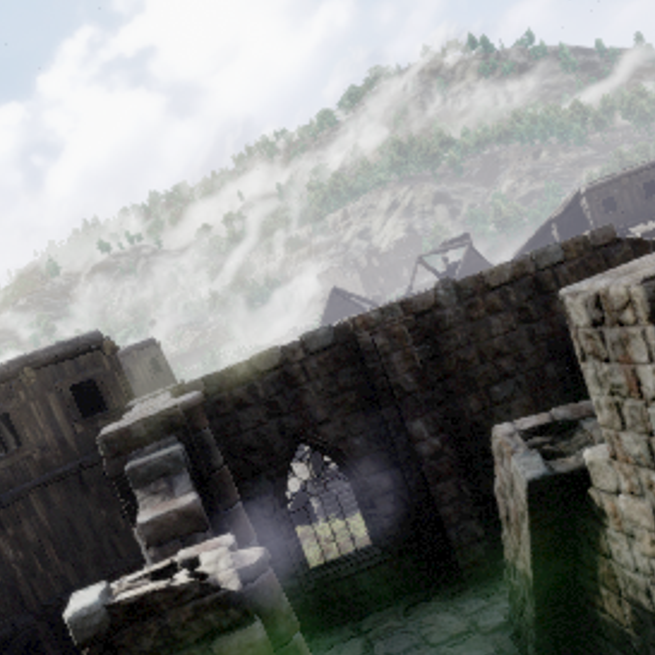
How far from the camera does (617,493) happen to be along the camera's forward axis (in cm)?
835

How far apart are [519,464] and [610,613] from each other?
7.26 feet

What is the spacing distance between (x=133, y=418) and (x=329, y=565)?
23.4ft

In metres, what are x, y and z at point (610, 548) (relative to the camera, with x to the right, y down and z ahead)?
(3.22, 2.60, 8.96)

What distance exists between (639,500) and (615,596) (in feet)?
8.50

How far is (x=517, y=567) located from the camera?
11.0 m

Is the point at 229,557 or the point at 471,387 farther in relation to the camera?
the point at 471,387

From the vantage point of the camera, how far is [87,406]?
923 inches

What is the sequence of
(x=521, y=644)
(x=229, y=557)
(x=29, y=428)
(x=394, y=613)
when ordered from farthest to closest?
(x=29, y=428) → (x=394, y=613) → (x=521, y=644) → (x=229, y=557)

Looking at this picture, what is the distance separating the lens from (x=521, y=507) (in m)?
9.78

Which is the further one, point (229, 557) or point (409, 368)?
point (409, 368)

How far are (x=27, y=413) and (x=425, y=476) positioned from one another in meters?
9.79

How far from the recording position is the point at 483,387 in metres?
16.9

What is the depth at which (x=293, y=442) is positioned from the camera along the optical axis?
16115 millimetres

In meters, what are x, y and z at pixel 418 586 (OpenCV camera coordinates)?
(1.96, 5.74, 16.47)

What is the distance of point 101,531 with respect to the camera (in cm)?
1859

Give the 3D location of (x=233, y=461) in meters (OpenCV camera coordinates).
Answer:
(-2.00, 2.90, 15.83)

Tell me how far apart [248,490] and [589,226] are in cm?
4578

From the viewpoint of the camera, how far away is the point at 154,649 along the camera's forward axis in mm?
5463

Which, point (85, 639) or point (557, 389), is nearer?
point (85, 639)

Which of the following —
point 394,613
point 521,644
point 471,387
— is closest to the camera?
point 521,644

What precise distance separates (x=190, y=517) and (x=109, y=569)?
10.9 meters

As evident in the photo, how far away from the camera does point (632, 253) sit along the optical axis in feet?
57.7
